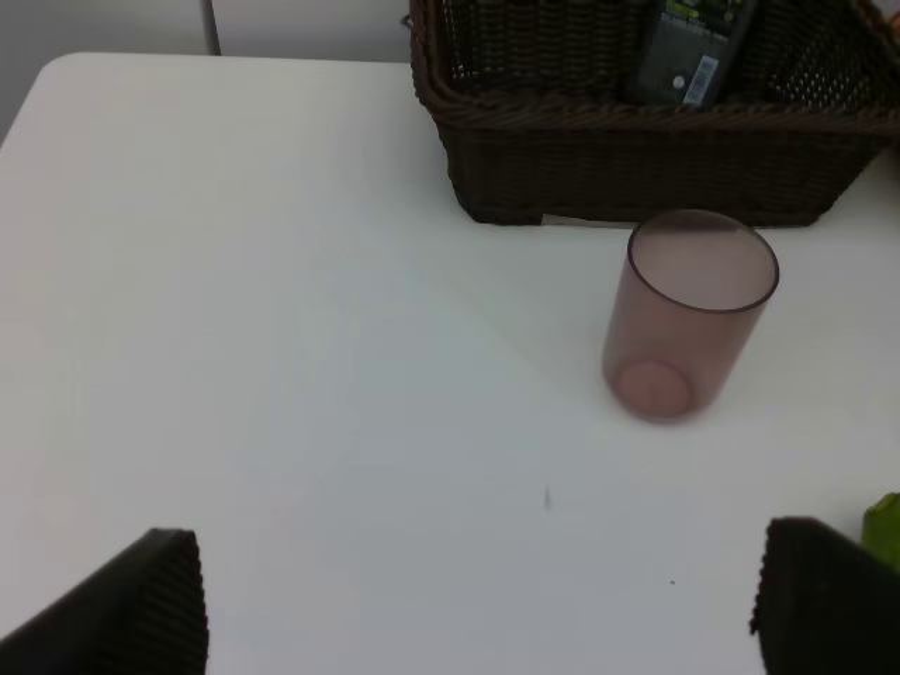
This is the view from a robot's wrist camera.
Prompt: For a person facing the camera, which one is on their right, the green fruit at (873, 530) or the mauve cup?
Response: the mauve cup

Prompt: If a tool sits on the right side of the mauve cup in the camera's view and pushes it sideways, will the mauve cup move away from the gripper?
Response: no

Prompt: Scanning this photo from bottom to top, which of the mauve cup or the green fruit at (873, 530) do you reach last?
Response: the mauve cup

